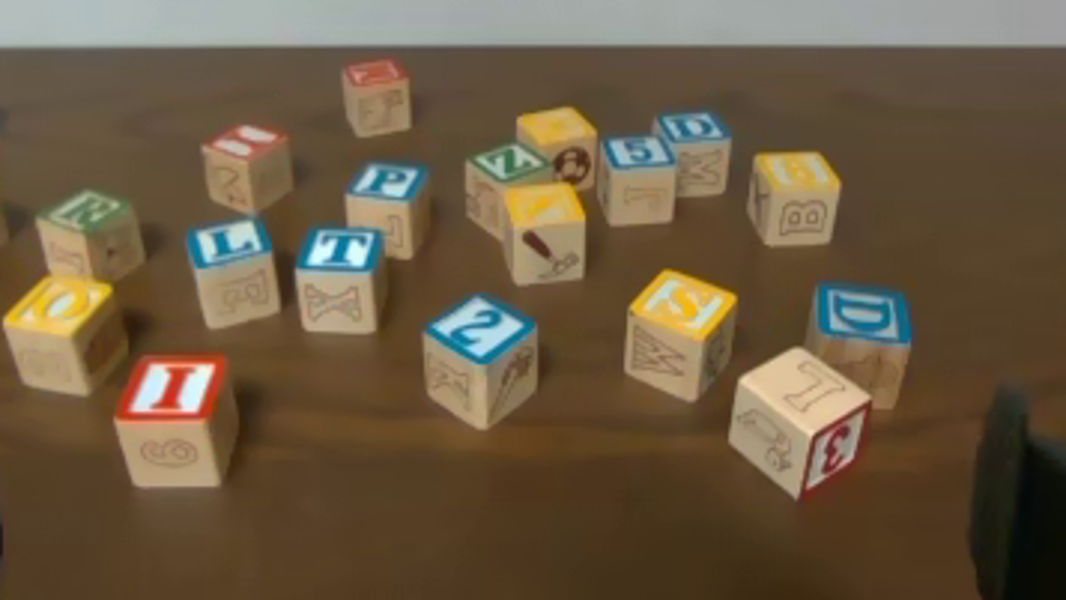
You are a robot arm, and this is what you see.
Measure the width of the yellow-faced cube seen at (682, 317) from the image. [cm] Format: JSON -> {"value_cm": 3.8}
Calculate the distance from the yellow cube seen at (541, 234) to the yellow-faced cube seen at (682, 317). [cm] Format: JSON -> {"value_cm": 7.8}
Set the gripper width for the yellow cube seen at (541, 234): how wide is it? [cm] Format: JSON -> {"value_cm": 3.3}
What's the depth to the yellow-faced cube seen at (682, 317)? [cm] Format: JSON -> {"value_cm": 34.1}
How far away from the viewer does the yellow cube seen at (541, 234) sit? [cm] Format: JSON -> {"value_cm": 39.9}
